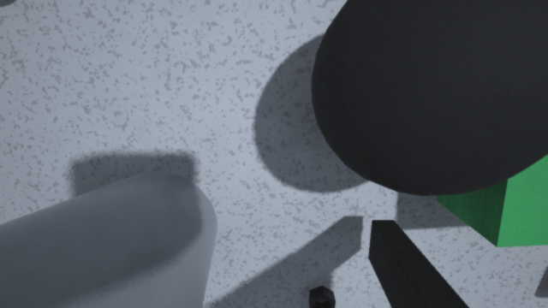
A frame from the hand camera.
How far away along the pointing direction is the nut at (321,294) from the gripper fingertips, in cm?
0.9 cm
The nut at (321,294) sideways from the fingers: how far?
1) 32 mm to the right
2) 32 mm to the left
1)
